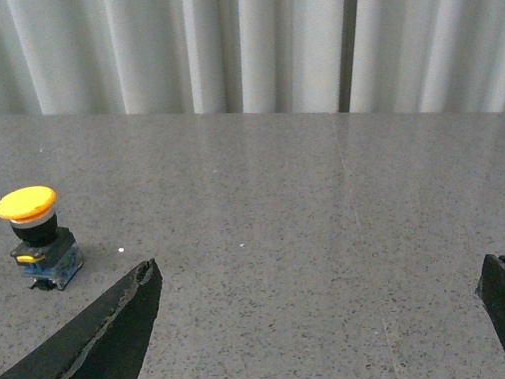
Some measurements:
Query: In this wrist-cam shot, is the yellow cap seen at (27, 203) right of the fingers? Answer yes or no.
Result: No
Query: Report the distance the yellow cap seen at (27, 203) lies ahead of the fingertips along the gripper's heading. Use a full sentence.
Result: In the pointing direction, the distance still to close between the jaws and the yellow cap seen at (27, 203) is 16.5 centimeters.
